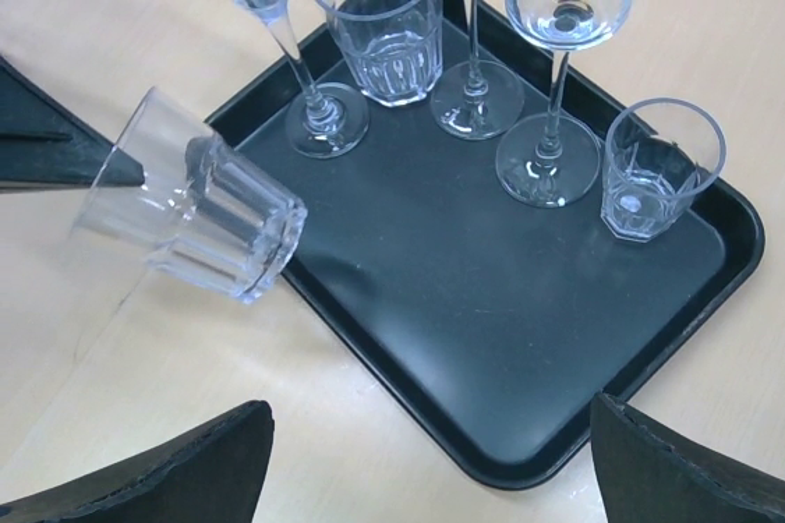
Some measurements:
After turning the image a quarter turn counterclockwise, would the short tumbler near 388,41 sit above or below the small tumbler near 664,152? Below.
The small tumbler near 664,152 lands on which side, left or right, if the image is flipped top-to-bottom? Right.
